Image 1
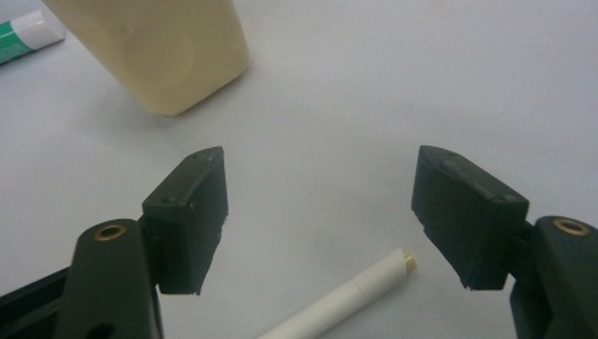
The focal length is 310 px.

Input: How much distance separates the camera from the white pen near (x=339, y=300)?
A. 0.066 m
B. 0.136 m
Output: B
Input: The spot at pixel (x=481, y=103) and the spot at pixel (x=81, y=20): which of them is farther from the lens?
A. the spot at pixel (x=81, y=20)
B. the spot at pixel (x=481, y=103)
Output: B
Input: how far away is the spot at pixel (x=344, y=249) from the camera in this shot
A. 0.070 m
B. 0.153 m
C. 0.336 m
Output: B
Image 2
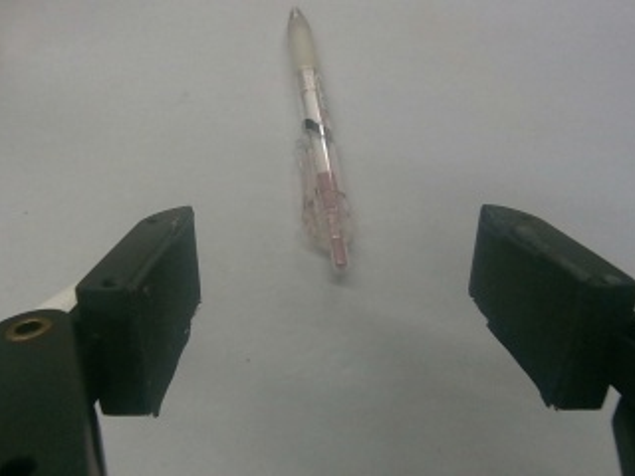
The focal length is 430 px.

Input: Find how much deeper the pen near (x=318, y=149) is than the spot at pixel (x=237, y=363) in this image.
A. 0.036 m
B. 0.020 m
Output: A
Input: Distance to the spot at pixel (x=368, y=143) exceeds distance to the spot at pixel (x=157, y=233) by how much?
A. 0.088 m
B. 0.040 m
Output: A
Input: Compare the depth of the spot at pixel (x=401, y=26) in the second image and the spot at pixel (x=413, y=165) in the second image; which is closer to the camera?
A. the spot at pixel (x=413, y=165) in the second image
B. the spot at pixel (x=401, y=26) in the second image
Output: A
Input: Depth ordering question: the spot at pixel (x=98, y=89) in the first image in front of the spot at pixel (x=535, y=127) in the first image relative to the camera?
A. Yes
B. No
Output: B
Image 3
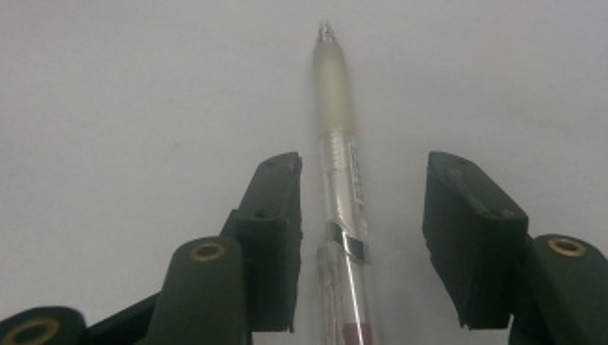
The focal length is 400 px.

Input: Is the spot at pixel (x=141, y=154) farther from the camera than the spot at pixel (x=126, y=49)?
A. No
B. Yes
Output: A
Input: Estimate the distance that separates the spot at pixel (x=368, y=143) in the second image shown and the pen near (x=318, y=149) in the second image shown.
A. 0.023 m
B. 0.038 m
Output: A
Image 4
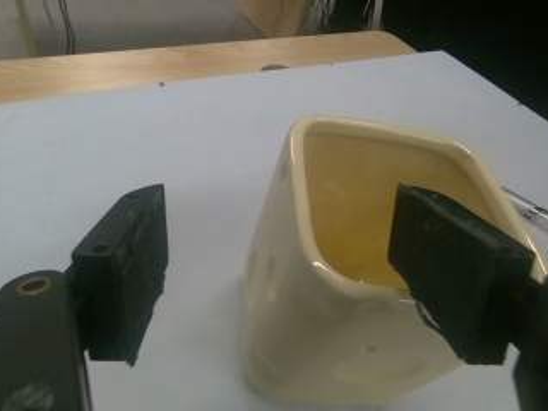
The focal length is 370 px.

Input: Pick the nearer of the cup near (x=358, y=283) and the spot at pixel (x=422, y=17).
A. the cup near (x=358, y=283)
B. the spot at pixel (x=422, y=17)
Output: A
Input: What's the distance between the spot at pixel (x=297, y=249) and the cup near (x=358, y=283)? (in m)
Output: 0.020 m.
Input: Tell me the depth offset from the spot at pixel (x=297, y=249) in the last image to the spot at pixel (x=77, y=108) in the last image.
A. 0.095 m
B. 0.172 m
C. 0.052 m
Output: B
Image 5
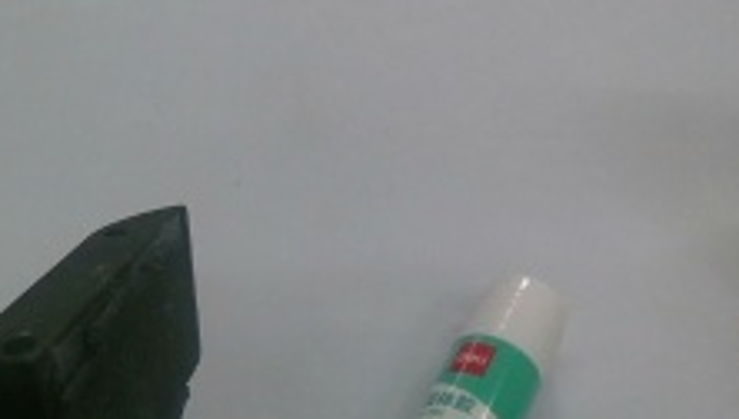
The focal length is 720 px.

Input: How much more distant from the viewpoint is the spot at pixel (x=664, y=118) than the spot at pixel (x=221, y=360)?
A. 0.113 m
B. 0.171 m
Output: A
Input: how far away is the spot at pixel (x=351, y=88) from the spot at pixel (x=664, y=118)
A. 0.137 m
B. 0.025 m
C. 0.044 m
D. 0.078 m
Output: A
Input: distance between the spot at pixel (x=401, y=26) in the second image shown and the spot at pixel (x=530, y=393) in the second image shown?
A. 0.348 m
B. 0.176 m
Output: B
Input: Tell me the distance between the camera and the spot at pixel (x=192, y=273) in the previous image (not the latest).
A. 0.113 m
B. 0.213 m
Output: B
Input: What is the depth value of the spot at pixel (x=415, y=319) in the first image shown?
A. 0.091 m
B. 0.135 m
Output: B
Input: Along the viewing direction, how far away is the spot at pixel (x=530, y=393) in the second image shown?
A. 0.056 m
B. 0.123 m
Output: B
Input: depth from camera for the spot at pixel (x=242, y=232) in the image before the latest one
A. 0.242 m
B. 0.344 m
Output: A
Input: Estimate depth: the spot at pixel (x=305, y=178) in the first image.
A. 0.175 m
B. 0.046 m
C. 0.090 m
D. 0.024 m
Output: A
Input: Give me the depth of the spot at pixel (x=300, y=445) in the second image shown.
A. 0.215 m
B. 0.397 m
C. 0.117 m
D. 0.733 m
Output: C
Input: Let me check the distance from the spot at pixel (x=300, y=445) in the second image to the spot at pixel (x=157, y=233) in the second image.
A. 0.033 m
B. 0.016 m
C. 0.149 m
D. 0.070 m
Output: D
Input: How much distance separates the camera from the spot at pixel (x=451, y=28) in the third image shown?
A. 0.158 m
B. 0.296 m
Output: A
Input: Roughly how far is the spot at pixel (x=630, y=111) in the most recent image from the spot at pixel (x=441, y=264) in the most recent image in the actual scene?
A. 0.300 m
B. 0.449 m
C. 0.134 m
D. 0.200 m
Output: C
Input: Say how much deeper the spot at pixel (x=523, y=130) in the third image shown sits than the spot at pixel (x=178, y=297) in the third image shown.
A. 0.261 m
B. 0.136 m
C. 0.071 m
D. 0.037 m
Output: C
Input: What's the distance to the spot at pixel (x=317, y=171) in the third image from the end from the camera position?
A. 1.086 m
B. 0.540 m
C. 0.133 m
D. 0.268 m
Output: C
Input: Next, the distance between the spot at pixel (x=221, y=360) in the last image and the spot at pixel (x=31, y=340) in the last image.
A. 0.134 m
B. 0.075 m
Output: A
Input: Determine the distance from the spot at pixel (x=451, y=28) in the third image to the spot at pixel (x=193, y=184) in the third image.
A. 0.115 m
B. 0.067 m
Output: A
